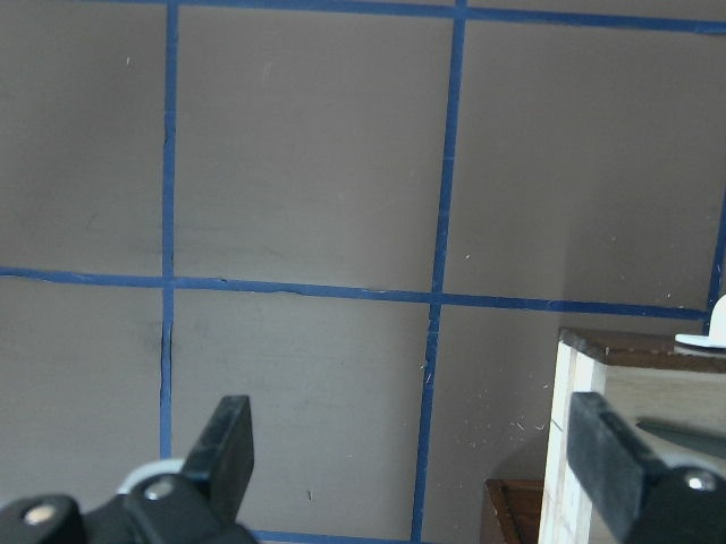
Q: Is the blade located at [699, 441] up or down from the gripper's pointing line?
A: Go down.
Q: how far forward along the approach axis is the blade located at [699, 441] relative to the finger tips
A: Around 18.4 centimetres forward.
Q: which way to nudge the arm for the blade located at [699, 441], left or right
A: The answer is right.
